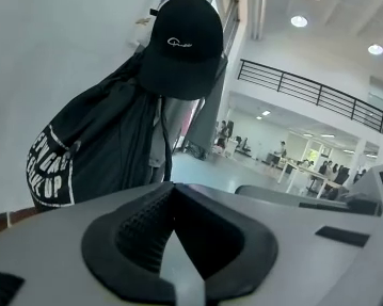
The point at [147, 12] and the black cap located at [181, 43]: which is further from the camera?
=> The point at [147, 12] is deeper.
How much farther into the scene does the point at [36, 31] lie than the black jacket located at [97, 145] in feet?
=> It's 0.2 feet deeper.
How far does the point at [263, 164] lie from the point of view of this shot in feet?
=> The depth is 23.7 feet.
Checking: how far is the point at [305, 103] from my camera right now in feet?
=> Close to 16.0 feet.
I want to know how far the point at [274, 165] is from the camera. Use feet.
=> 23.3 feet from the camera.
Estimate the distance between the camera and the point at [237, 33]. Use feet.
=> 13.8 feet.
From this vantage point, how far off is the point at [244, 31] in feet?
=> About 13.9 feet from the camera.
